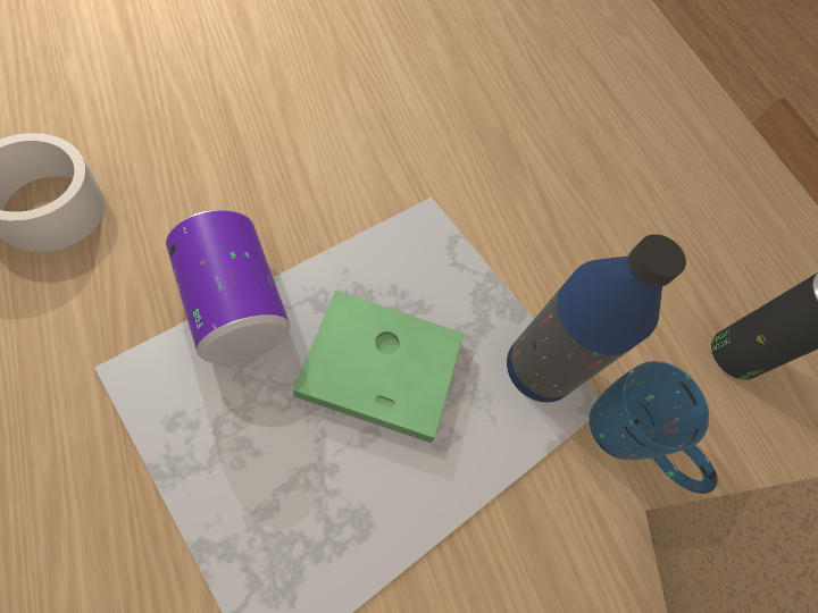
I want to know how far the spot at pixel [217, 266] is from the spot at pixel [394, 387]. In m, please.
0.17

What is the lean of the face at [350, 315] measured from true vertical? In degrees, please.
90

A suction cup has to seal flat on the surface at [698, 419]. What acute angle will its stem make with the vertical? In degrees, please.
89

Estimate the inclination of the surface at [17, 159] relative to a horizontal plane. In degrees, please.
90

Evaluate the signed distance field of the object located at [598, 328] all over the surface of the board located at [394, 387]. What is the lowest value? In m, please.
0.05

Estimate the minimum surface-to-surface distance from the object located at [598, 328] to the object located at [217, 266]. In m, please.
0.19

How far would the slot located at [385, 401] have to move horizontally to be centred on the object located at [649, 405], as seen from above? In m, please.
0.21

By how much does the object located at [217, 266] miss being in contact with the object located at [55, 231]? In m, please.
0.09

